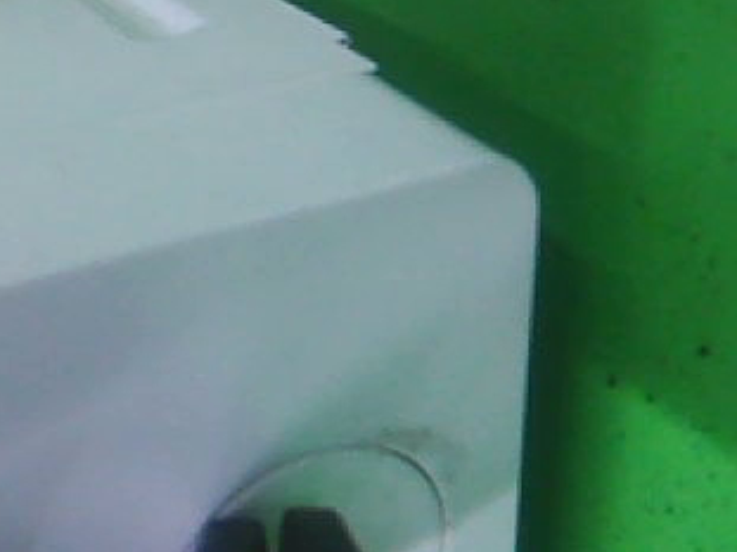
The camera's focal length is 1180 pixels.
(1) What's the depth of point x=510, y=235 in this frame? (Unit: centimetres)
Solution: 12.2 cm
(2) need distance point x=681, y=366 to point x=283, y=415
(Unit: centimetres)
Solution: 4.5 cm
(3) How much further from the camera does point x=107, y=15 appear to be than point x=619, y=24? (Unit: centimetres)
Solution: 3.2 cm
